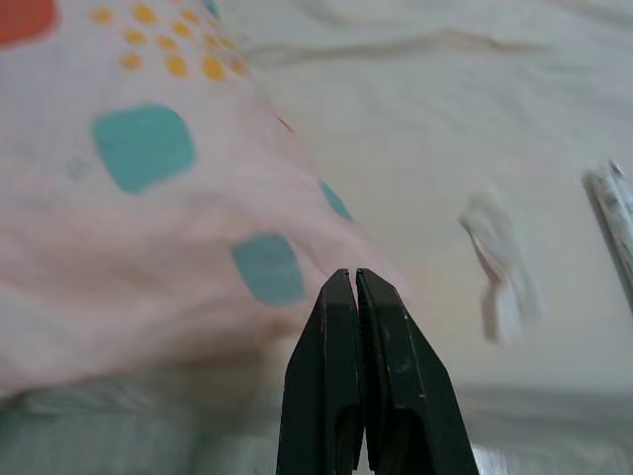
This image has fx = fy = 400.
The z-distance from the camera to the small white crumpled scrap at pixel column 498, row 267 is 12 inches.
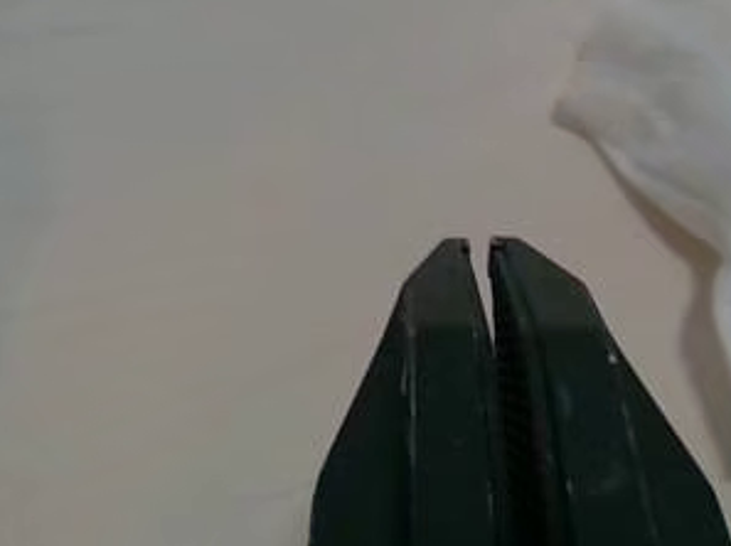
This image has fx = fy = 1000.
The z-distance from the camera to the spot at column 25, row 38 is 10 inches.
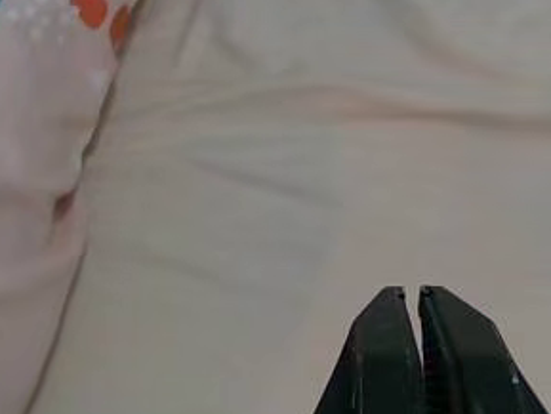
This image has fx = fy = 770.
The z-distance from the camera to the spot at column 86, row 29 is 14 inches.
